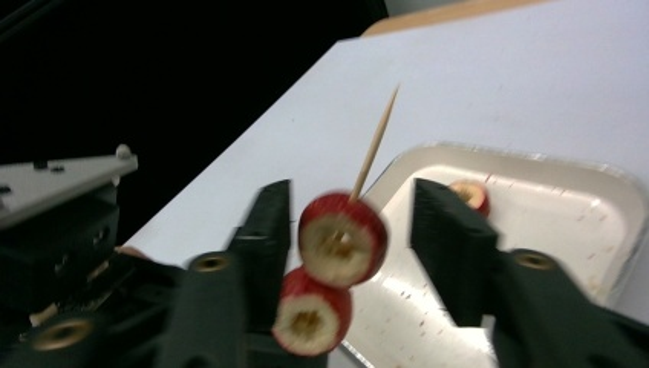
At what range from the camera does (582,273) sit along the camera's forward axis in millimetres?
155

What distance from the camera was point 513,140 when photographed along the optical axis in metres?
0.235

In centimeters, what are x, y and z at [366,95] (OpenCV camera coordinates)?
(5.2, -10.6, 40.4)

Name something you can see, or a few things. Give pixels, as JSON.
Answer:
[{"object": "wooden skewer", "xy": [375, 146]}]

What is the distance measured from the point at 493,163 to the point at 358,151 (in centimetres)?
13.8

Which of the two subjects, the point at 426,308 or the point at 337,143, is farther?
the point at 337,143

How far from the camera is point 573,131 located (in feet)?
0.703

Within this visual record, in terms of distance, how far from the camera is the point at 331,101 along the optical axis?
0.444 meters

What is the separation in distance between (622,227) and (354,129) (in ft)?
0.805

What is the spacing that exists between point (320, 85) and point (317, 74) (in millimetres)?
52

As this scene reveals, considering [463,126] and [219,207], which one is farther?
[219,207]

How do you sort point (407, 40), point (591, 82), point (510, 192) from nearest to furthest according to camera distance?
point (510, 192)
point (591, 82)
point (407, 40)

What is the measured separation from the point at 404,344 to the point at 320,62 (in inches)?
20.21

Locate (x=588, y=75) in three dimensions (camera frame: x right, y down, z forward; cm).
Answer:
(19.2, -7.8, 23.9)

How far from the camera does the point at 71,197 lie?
0.120m

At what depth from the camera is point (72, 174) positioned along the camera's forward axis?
0.127 meters

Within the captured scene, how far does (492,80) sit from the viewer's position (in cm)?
29.4

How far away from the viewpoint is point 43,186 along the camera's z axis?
0.117 metres
